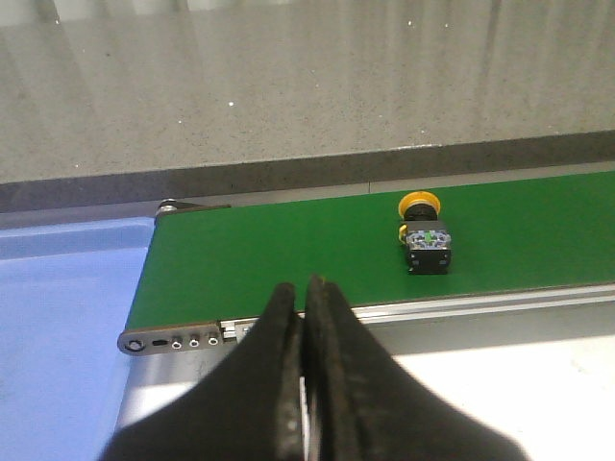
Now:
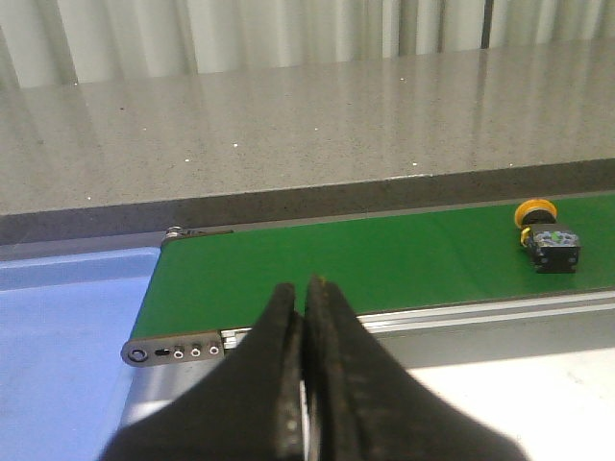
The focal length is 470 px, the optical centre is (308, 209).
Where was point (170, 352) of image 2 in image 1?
[168, 343]
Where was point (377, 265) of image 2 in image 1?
[381, 249]
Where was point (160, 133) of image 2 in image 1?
[150, 86]
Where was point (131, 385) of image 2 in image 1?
[129, 372]
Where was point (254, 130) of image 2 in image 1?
[250, 85]
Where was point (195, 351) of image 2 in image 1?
[194, 341]
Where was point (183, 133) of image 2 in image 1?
[174, 86]
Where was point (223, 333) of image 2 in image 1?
[222, 324]
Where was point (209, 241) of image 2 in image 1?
[205, 217]
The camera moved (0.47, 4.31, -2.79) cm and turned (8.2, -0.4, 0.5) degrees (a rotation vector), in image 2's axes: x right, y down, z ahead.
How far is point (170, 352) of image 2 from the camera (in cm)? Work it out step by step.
Same point in image 1: (168, 343)
Lens distortion: small
Without the rotation = (168, 343) rotated by (-8.2, 0.4, -0.5) degrees = (166, 420)
Shift in y = 420 - 352 = 68 px
Pixels from centre = 420 - 209 = 211 px
Depth = (focal length * move down - pixels from centre * move ahead) / shift = (470 * 4.31 - 211 * (-2.79)) / 68 = (2025.7 - (-588.69)) / 68 = 2614.39 / 68 = 38.4 cm
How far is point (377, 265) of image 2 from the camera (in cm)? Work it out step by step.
Same point in image 1: (381, 249)
Lens distortion: small
Without the rotation = (381, 249) rotated by (-8.2, 0.4, -0.5) degrees = (387, 317)
Shift in y = 317 - 265 = 52 px
Pixels from centre = 317 - 209 = 108 px
Depth = (focal length * move down - pixels from centre * move ahead) / shift = (470 * 4.31 - 108 * (-2.79)) / 52 = (2025.7 - (-301.32)) / 52 = 2327.02 / 52 = 44.8 cm
